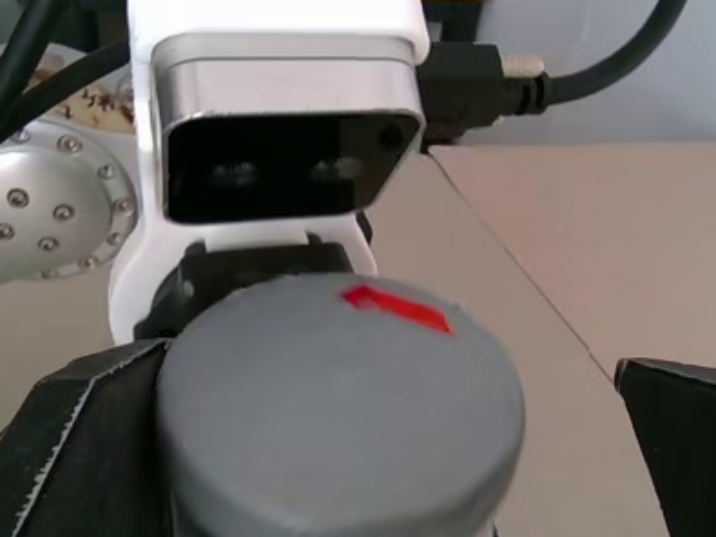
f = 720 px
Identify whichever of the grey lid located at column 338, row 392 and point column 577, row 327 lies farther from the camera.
Point column 577, row 327
